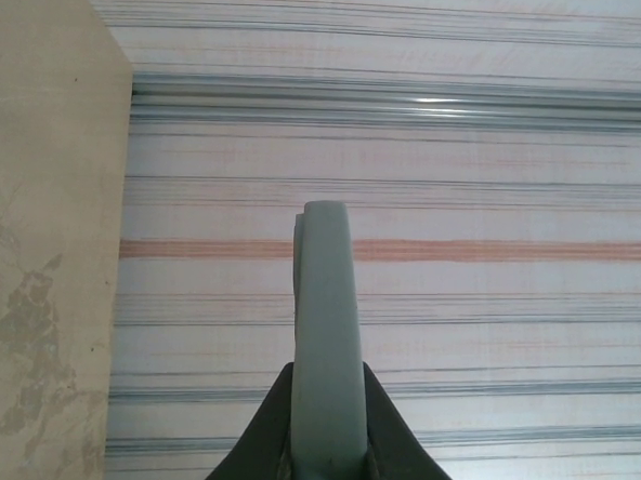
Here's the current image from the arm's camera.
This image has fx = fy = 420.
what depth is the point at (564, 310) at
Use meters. 0.712m
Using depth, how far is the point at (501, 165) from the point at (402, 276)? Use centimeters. 26.8cm
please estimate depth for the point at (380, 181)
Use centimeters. 71.8cm
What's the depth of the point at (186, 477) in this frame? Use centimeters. 62.7cm
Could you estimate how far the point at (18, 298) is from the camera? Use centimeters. 37.9cm
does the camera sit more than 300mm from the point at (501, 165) yes
